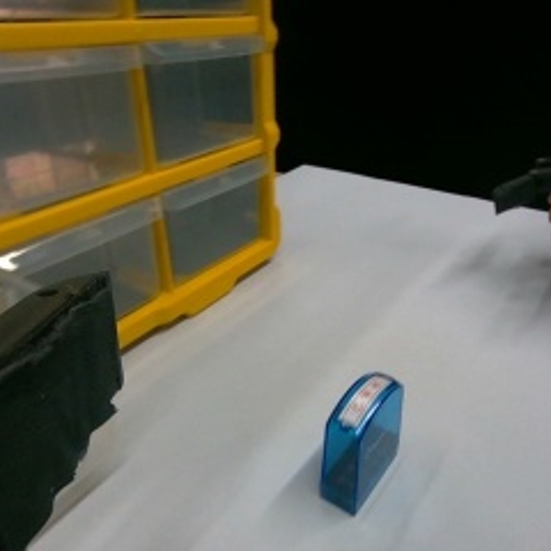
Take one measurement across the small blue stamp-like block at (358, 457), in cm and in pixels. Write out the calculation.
Actual size ≈ 7.0 cm
Opposite edges: (351, 513), (371, 374)
Size in the image = √((371 − 351)² + (513 − 374)²) = 140 px
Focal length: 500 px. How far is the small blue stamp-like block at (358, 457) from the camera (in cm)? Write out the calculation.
Depth = focal length × actual size ÷ size in the image = 500 × 7.0 ÷ 140 = 25.0 cm
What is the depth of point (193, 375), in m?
0.342
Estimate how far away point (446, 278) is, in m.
0.465
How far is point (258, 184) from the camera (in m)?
0.446
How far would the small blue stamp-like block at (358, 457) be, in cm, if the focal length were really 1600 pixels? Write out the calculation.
Depth = focal length × actual size ÷ size in the image = 1600 × 7.0 ÷ 140 = 80.0 cm
